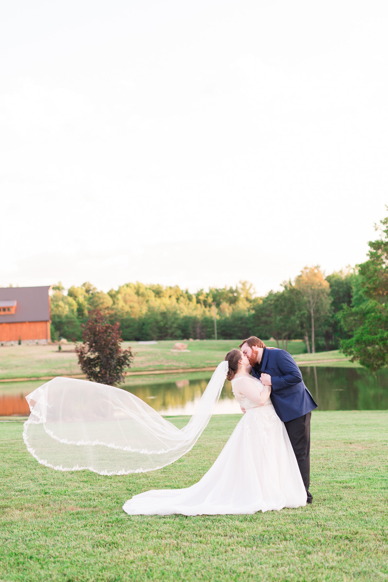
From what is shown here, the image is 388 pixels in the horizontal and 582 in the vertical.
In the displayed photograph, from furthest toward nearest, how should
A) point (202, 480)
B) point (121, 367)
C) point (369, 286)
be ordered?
1. point (369, 286)
2. point (121, 367)
3. point (202, 480)

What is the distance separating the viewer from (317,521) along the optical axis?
4.50 m

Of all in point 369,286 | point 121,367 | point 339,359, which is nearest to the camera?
point 121,367

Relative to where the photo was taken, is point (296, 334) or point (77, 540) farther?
point (296, 334)

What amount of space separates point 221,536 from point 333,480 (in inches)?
97.6

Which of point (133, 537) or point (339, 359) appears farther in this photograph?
point (339, 359)

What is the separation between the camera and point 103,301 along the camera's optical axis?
7856 cm

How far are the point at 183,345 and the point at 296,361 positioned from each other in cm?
1469

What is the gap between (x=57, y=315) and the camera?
75938 millimetres

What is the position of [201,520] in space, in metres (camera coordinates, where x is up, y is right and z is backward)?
(-2.36, 0.08, -4.61)

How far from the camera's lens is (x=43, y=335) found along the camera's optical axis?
54.8 metres

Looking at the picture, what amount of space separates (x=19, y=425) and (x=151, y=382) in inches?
761

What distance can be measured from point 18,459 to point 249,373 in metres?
4.78

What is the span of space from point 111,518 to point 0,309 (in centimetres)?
5505

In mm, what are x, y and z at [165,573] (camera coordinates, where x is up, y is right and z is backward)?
(-2174, -223, -3451)

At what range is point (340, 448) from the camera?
8.33m

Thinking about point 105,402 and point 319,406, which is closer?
point 105,402

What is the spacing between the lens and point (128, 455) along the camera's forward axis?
579cm

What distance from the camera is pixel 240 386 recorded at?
213 inches

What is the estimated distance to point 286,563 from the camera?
356 cm

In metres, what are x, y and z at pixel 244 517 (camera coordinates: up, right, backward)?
(-2.35, 0.52, -4.64)

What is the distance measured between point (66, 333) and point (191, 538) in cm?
7481

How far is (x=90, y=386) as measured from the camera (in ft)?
20.4
